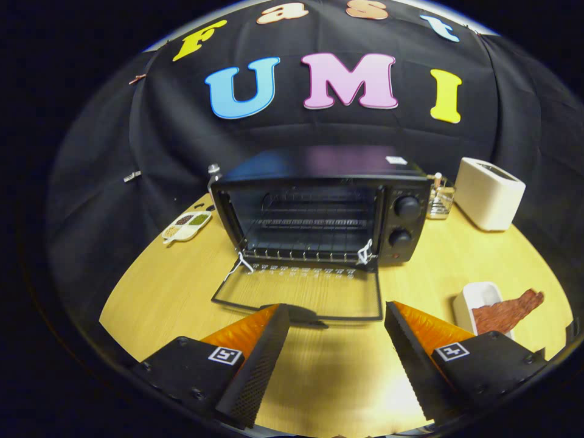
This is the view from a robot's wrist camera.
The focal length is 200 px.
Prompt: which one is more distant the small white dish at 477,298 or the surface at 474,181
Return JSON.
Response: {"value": "surface at 474,181"}

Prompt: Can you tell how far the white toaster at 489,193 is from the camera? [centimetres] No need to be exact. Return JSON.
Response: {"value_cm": 29}

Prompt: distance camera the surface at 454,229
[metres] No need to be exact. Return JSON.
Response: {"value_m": 0.37}

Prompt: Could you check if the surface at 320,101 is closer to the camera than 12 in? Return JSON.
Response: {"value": false}

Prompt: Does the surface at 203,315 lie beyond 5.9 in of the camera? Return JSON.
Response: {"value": true}

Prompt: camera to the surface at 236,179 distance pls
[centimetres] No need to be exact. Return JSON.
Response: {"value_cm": 29}

